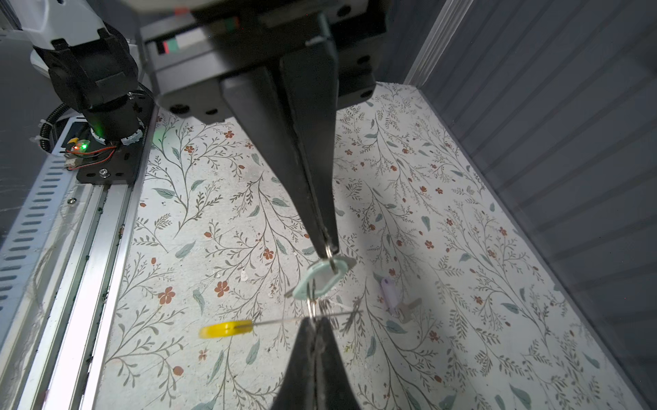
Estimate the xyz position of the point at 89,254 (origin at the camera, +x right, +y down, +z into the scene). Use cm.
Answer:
(-29.2, 6.6, 29.6)

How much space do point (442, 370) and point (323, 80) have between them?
380mm

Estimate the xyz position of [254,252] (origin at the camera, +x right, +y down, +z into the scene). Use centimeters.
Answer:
(-9.1, 7.2, 33.9)

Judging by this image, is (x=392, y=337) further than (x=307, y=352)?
Yes

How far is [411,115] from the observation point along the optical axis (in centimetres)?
65.1

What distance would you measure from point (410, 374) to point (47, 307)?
1.423 ft

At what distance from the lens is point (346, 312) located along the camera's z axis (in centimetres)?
32.2

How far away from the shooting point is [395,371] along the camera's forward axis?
0.973 feet

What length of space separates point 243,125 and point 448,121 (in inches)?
30.20

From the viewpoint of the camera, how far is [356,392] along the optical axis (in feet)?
0.901

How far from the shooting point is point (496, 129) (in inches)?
22.35

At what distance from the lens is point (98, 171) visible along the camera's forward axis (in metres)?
0.343

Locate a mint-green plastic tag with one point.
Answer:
(320, 280)

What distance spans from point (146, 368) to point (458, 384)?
0.379 metres

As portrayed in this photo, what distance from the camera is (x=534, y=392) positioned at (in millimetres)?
321

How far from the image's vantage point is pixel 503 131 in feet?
1.815

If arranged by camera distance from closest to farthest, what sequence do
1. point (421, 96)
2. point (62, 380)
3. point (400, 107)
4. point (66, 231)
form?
point (62, 380) → point (66, 231) → point (400, 107) → point (421, 96)

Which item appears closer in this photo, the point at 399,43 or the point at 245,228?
the point at 245,228
